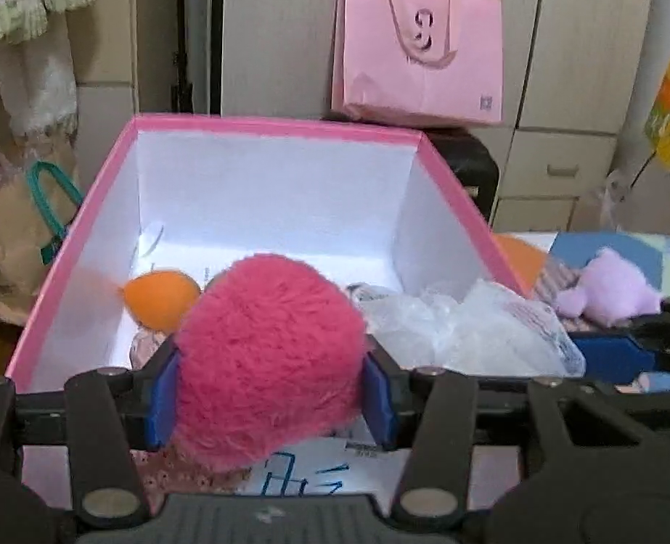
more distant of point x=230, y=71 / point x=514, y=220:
Point x=514, y=220
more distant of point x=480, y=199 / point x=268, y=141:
Point x=480, y=199
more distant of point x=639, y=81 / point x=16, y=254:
Point x=639, y=81
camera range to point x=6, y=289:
35.6 inches
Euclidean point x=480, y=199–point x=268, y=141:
28.2 inches
